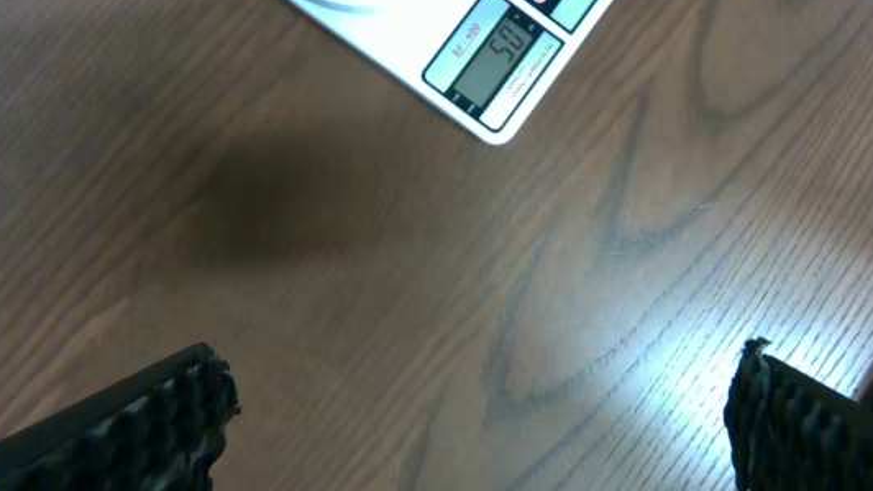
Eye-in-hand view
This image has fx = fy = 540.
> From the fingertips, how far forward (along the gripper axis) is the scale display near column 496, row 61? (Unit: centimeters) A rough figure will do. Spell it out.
twenty-four centimetres
